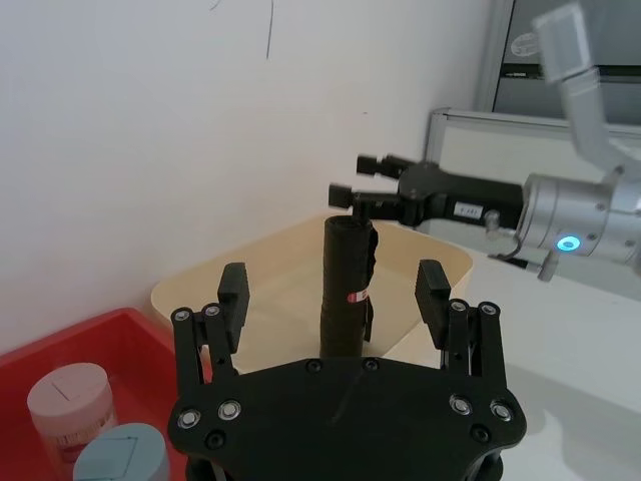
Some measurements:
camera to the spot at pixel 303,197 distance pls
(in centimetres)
59.4
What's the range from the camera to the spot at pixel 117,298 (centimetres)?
40.3
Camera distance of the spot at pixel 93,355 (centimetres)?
37.0
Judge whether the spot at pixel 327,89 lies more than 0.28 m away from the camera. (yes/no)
Yes
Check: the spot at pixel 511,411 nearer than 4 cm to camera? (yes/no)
No
